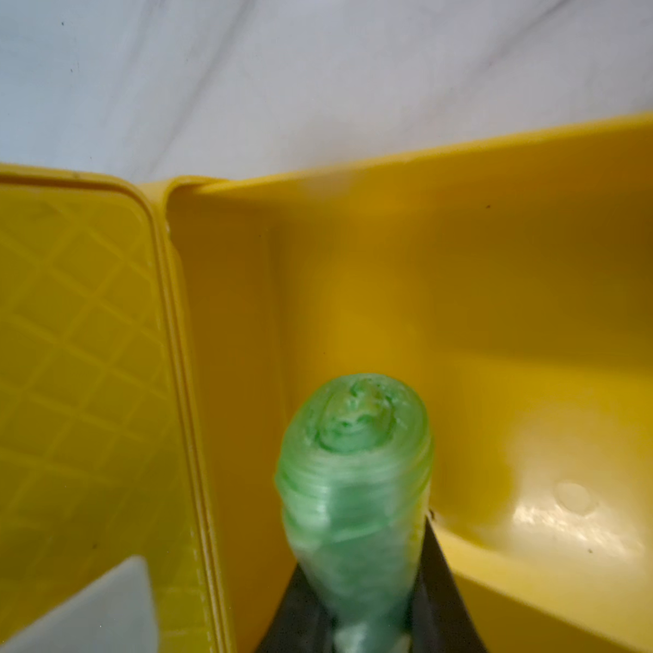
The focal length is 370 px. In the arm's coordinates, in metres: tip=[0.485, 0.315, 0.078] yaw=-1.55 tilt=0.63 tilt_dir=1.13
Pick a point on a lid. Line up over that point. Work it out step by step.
Lid: pixel (30, 470)
Where the gripper would land: (451, 444)
Gap right in the picture ≈ -0.046 m
Gap up in the picture ≈ 0.028 m, after correcting for the viewing angle (in raw pixels, the point is below the landing spot)
Picture right, in the arm's axes = (cos(yaw), sin(yaw)) = (cos(-1.55), sin(-1.55)) = (0.021, -1.000)
Picture up, in the arm's axes = (-sin(yaw), cos(yaw)) = (1.000, 0.021)
Move = gap right * picture right + gap up * picture up = -0.046 * (0.021, -1.000) + 0.028 * (1.000, 0.021) = (0.027, 0.047) m
Goal = tip + move = (0.485, 0.315) + (0.027, 0.047) = (0.512, 0.362) m
Length of the move = sqrt(0.027^2 + 0.047^2) = 0.054 m
Lined up already (within 0.02 m)? 0.054 >= 0.02, so no
